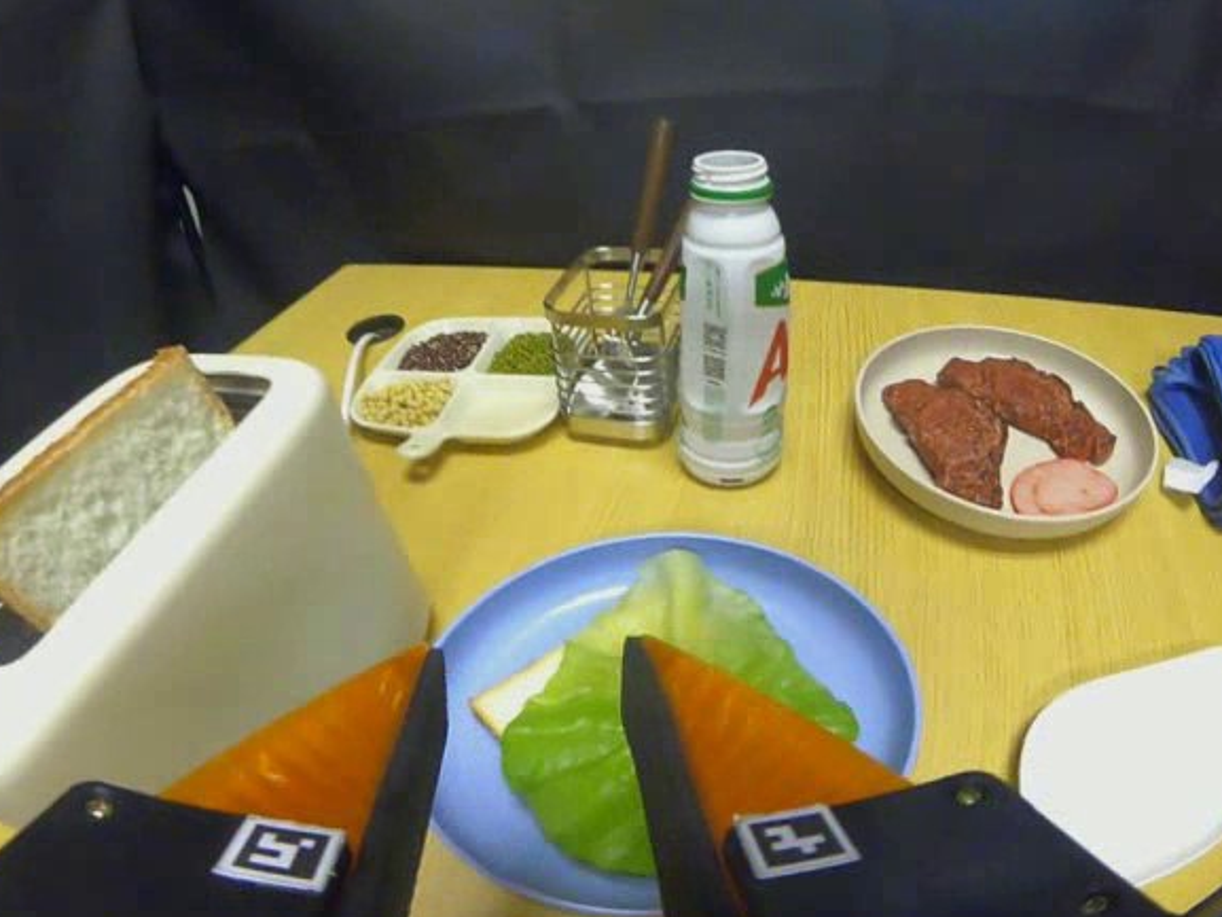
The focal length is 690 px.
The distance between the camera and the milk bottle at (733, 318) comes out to 33.4 centimeters.
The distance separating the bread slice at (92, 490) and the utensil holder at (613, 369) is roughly 31.6 centimeters.
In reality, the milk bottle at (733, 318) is 5.6 centimeters wide.
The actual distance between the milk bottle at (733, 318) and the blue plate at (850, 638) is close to 18.4 centimeters.
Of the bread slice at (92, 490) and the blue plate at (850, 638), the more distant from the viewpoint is the blue plate.
